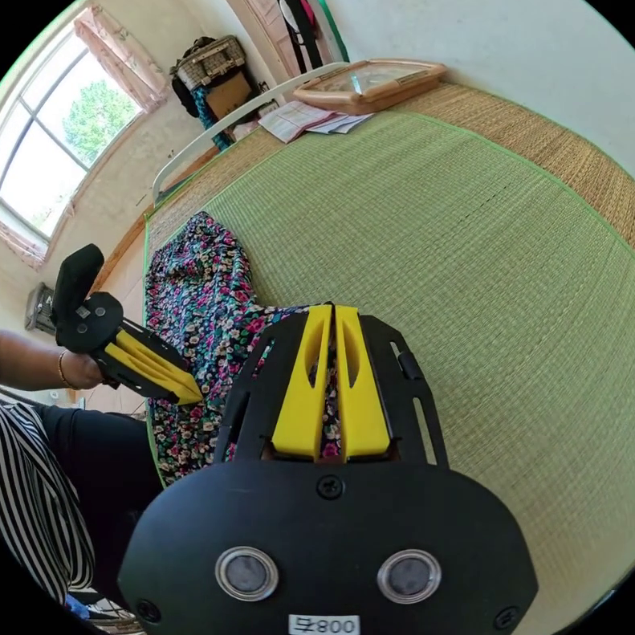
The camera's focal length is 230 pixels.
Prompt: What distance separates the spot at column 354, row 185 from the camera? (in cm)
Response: 25 cm

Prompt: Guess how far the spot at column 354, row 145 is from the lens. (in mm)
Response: 286 mm

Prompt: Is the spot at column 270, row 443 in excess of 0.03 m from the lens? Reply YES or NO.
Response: YES

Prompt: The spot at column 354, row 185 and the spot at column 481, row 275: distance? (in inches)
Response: 7 in

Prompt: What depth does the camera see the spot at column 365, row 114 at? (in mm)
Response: 312 mm

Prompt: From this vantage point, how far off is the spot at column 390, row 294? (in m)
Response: 0.19 m

